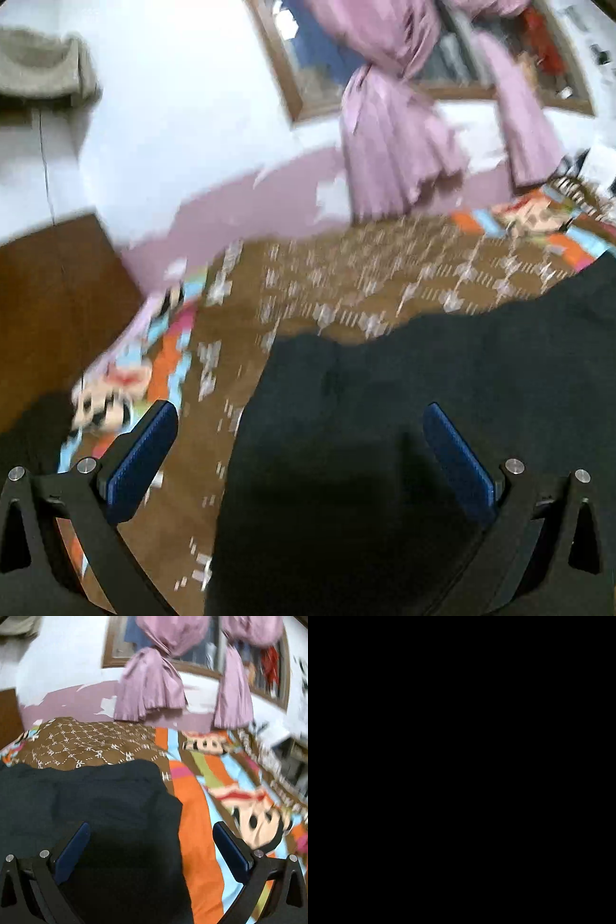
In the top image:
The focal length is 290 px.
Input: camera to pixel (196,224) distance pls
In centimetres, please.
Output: 105.8 centimetres
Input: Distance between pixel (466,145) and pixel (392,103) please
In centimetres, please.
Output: 36.1 centimetres
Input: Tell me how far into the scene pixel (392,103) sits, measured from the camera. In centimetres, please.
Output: 80.4 centimetres
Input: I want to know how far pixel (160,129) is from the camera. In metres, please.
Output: 0.875 metres
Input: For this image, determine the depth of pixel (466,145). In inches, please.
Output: 35.9 inches
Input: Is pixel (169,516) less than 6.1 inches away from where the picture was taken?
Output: no
